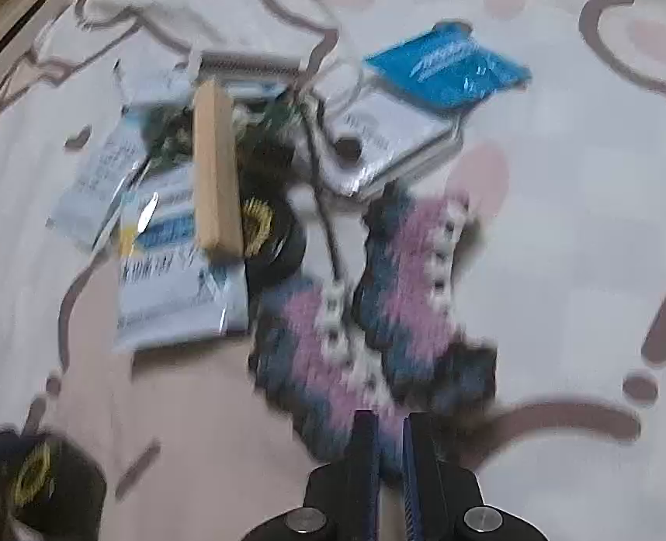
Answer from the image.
The nearer to the camera, of the spot at pixel x=563, y=234 and the blue packet at x=445, y=70, is the spot at pixel x=563, y=234.
The spot at pixel x=84, y=344 has a depth from the camera of 23 centimeters.
The spot at pixel x=202, y=302 sits 19 centimeters from the camera.
As the crow flies, the spot at pixel x=202, y=302 to the blue packet at x=445, y=70 is 16 centimeters.
Of the spot at pixel x=125, y=524 and the spot at pixel x=560, y=4, the one farther from the camera is the spot at pixel x=560, y=4.
The distance of the spot at pixel x=560, y=4 from the spot at pixel x=84, y=344 is about 34 centimeters.
Looking through the camera, the spot at pixel x=48, y=386 is about 22 centimeters away.
